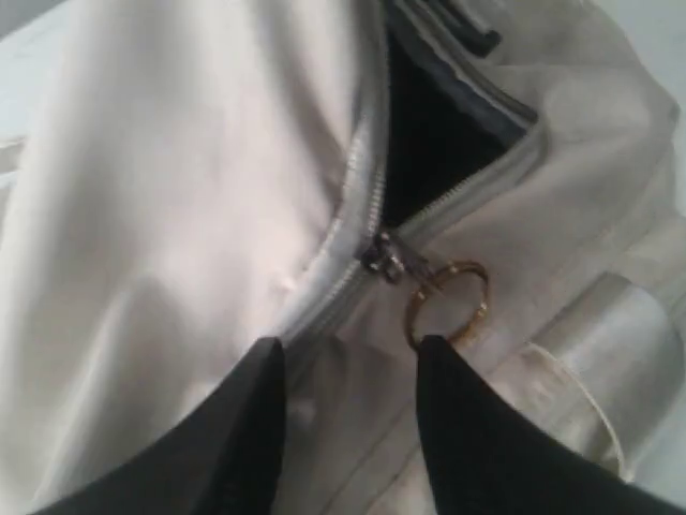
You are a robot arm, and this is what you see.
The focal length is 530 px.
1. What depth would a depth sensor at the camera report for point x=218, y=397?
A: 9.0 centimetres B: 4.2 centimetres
A
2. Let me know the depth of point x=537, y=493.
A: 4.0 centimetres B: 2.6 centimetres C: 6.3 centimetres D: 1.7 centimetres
C
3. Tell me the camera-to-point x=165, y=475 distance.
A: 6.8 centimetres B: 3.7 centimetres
A
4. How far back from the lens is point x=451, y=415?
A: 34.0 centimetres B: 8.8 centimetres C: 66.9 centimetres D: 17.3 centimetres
B
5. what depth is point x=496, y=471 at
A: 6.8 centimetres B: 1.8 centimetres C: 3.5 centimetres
A
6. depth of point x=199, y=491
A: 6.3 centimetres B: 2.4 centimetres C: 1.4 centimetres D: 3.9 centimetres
A
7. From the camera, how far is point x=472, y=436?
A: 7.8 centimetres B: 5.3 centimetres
A
